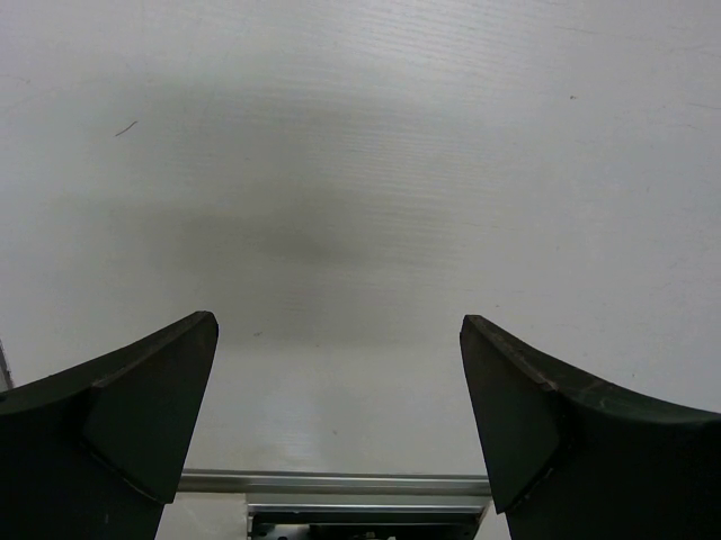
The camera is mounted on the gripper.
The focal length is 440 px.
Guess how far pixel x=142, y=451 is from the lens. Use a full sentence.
From the lens, pixel x=142, y=451 is about 10.0 centimetres away.

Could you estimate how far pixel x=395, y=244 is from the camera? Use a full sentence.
The distance between the lens and pixel x=395, y=244 is 25.3 centimetres.

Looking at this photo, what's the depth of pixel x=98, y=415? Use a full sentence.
The distance between the lens and pixel x=98, y=415 is 8.3 centimetres.

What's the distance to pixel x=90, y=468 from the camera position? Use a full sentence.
Relative to the camera, pixel x=90, y=468 sits at a depth of 8.1 centimetres.

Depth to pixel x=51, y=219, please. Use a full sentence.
The estimated depth of pixel x=51, y=219 from the camera is 23.0 centimetres.

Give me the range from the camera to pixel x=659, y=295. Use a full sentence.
In camera coordinates, pixel x=659, y=295 has a depth of 28.7 centimetres.

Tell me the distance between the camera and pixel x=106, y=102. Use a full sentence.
The photo places pixel x=106, y=102 at a depth of 20.4 centimetres.

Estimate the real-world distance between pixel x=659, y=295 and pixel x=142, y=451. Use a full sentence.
A string stretched from pixel x=659, y=295 to pixel x=142, y=451 would measure 31.3 centimetres.

